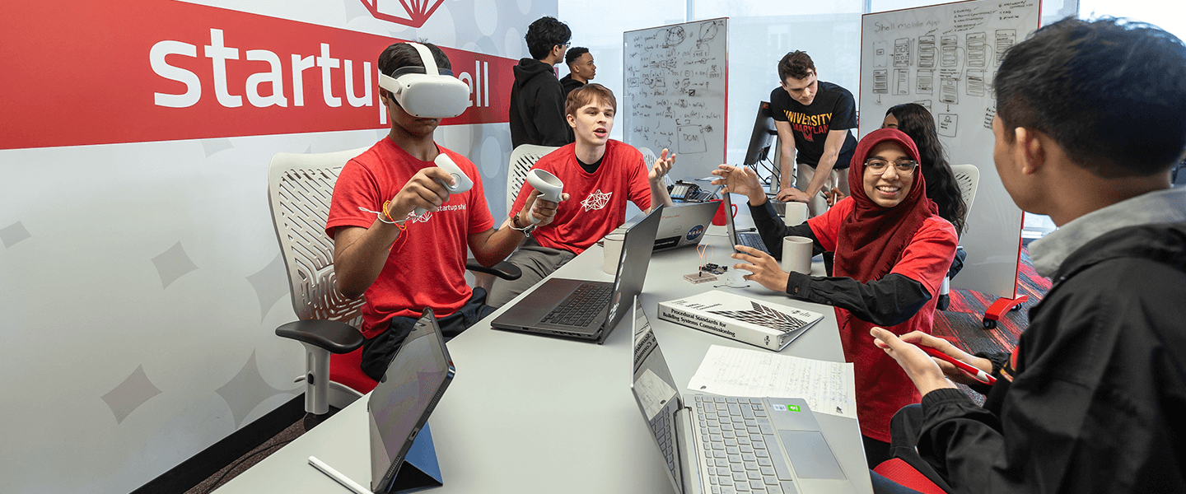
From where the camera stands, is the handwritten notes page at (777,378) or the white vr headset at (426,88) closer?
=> Should be the handwritten notes page.
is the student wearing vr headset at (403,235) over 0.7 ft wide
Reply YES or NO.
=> YES
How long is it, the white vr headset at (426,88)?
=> Roughly 0.6 ft at its longest.
